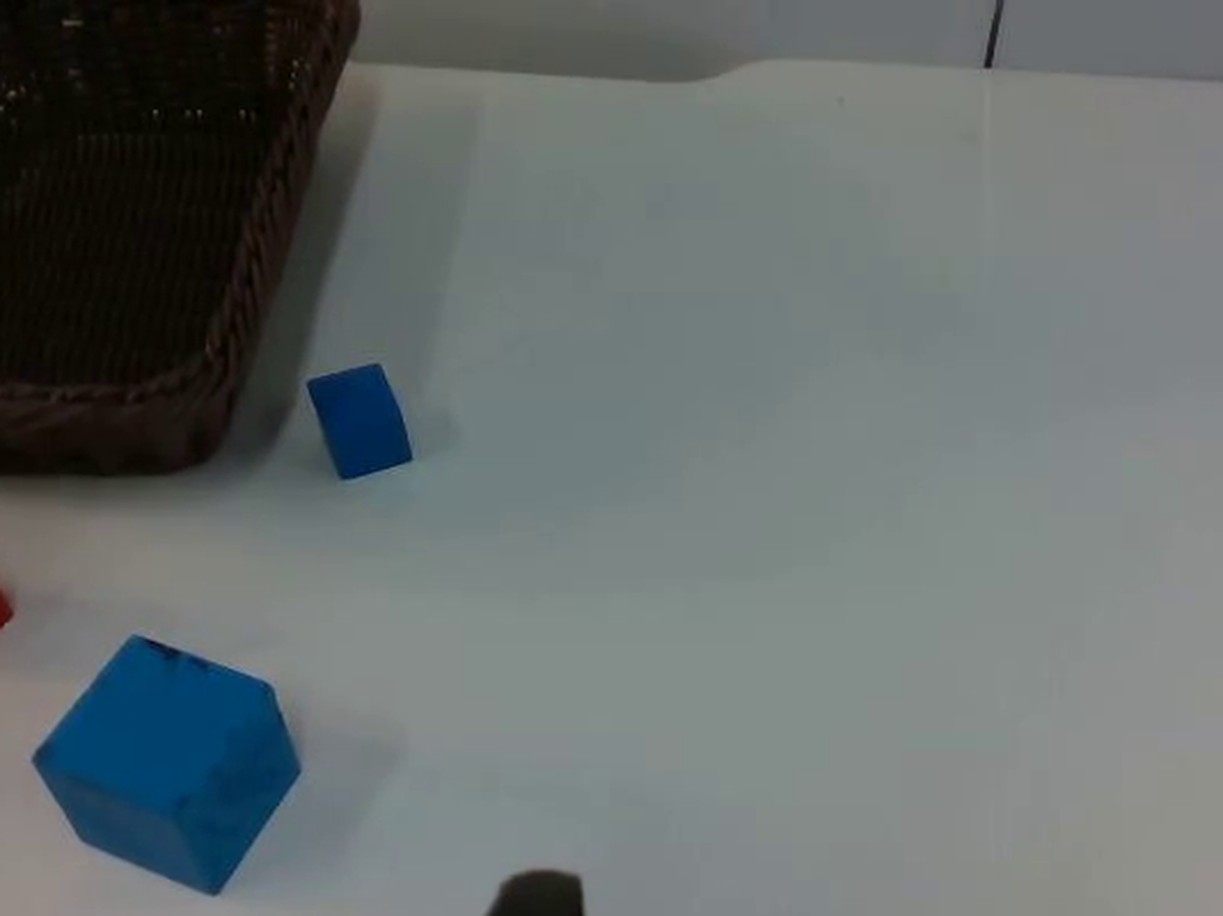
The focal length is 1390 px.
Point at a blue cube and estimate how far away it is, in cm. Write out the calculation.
Location: (170, 761)
Edge pixels: (80, 698), (265, 821)
Apparent span = sqrt((265 - 80)**2 + (821 - 698)**2) = 222 px
True span ~ 6.6 cm
Distance = focal length * true span / apparent span = 1390 * 6.6 / 222 = 41.3 cm
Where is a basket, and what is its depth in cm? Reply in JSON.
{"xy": [113, 149], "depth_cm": 66.7}
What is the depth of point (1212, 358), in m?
0.573
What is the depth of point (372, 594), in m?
0.497
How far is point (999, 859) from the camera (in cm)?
42.8
